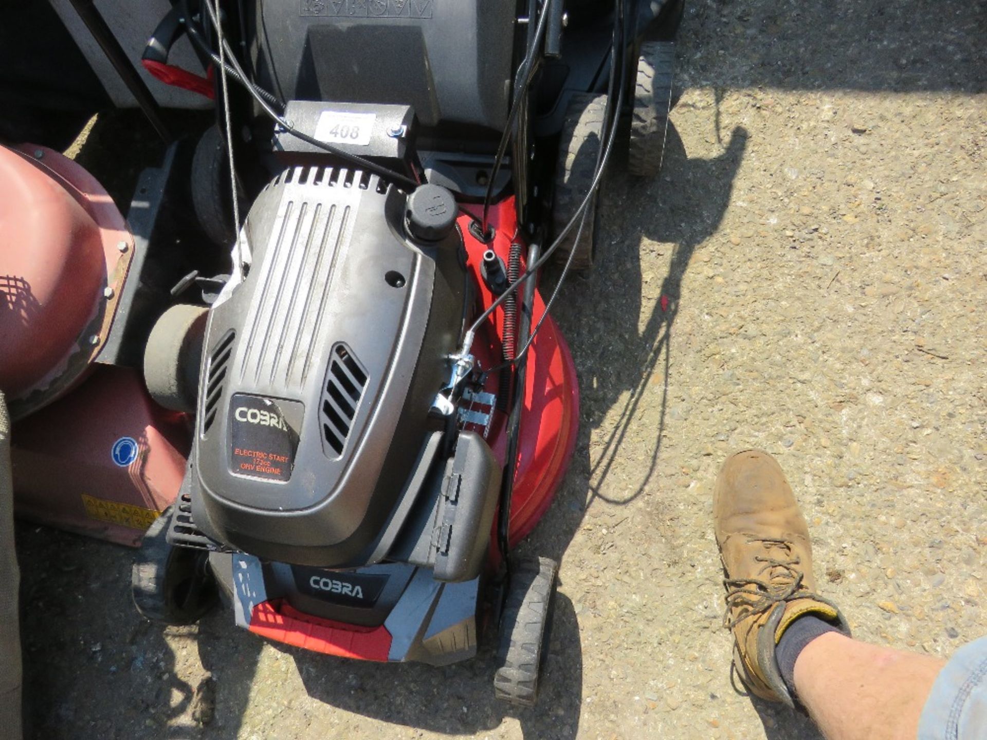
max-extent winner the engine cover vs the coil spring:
The engine cover.
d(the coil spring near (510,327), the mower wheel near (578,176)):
7.9 inches.
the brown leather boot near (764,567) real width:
3.9 inches.
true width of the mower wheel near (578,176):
1.6 inches.
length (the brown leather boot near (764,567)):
11.1 inches.
